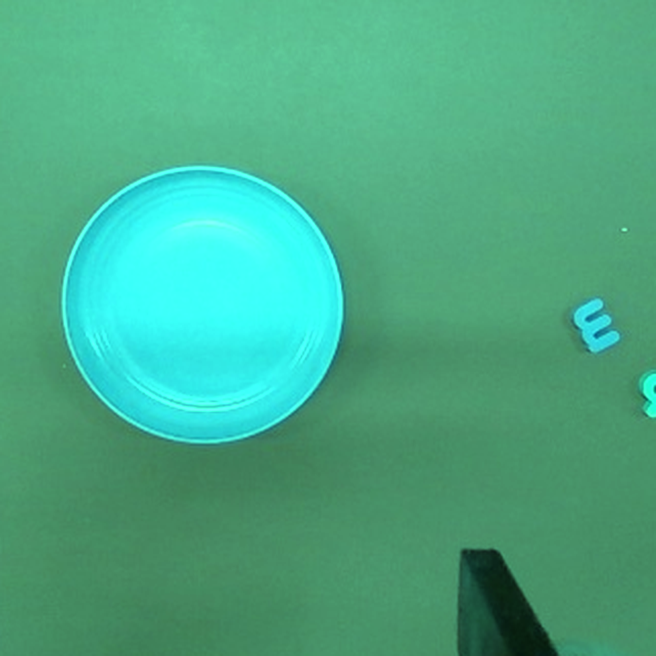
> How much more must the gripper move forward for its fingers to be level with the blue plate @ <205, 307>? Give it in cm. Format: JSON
{"value_cm": 41.6}
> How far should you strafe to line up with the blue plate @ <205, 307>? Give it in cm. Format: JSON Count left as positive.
{"left_cm": 4.3}
